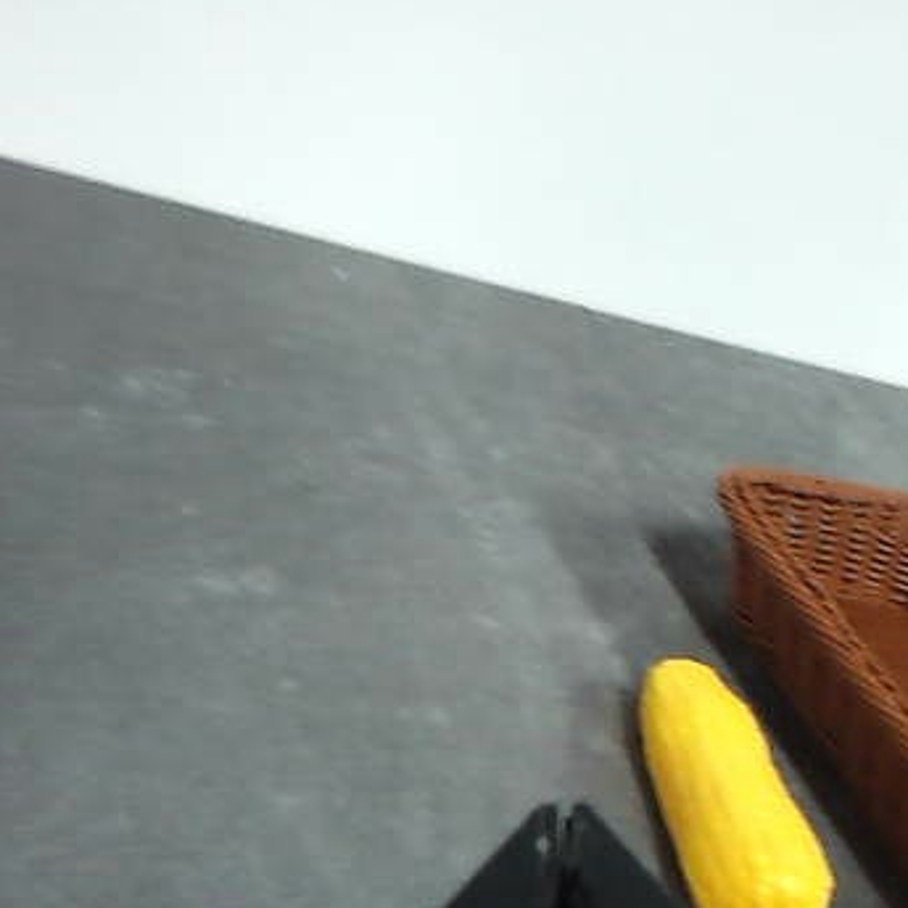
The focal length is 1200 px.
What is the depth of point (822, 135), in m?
0.83
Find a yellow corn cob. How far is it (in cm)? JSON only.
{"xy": [756, 867], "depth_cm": 38.2}
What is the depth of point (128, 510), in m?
0.46
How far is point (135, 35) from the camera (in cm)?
63.5
